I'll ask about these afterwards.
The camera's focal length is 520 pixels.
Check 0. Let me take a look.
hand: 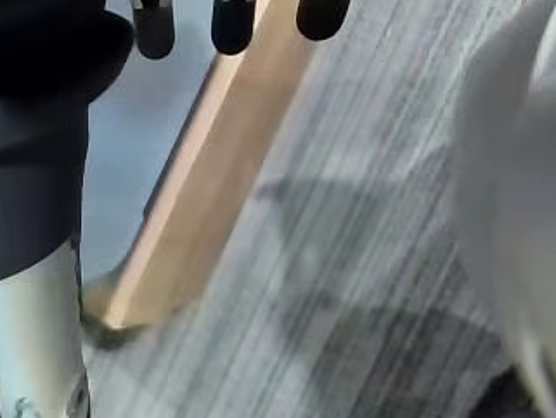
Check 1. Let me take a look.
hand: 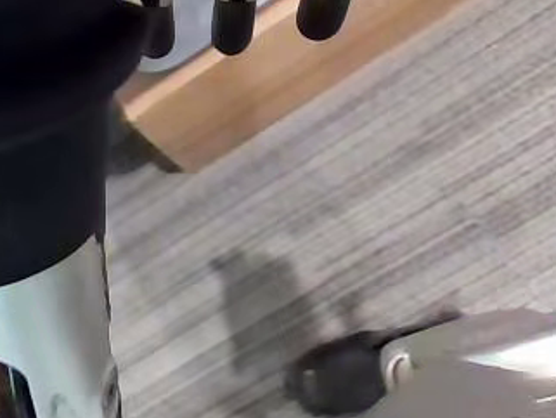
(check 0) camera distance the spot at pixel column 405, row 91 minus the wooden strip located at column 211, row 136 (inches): 5.0
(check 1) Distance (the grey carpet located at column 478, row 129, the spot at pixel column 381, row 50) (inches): 5.4
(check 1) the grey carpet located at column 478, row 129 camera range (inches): 24.7
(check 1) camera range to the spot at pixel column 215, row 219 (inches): 25.6
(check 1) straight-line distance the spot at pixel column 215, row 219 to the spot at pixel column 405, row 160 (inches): 8.9
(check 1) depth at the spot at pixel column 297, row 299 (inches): 24.4
